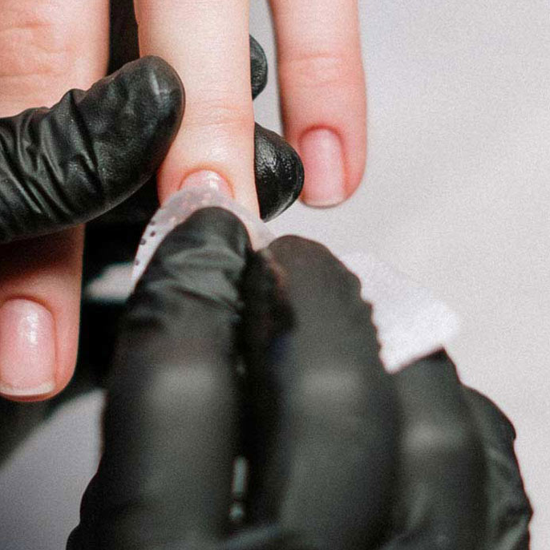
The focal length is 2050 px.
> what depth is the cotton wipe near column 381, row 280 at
0.306 m
